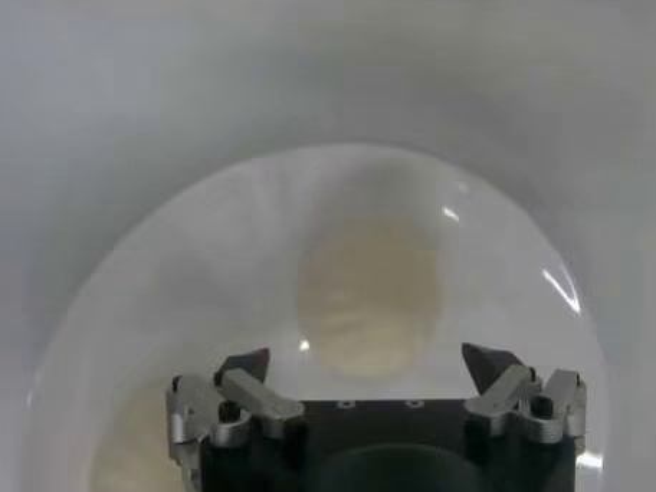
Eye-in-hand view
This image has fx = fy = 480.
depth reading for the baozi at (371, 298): 10.1 inches
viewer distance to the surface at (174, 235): 9.3 inches
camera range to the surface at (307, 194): 9.8 inches
